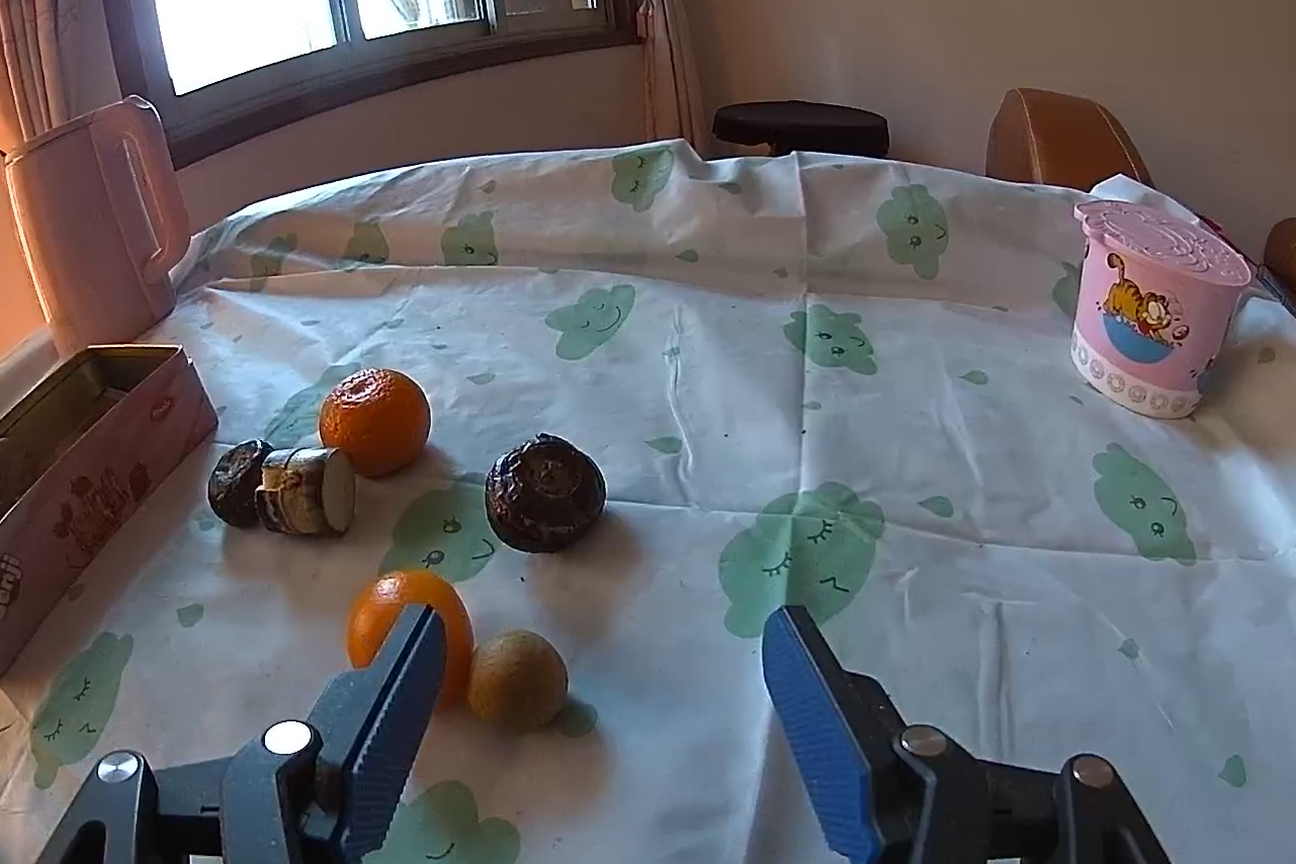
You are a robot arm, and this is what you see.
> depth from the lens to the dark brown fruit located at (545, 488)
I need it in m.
0.196
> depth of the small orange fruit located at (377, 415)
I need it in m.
0.227
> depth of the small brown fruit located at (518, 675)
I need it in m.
0.143
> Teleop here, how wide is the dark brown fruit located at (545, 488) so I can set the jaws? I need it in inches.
1.6
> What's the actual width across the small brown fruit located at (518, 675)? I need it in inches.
0.9
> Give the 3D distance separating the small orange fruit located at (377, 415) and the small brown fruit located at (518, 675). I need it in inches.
5.0
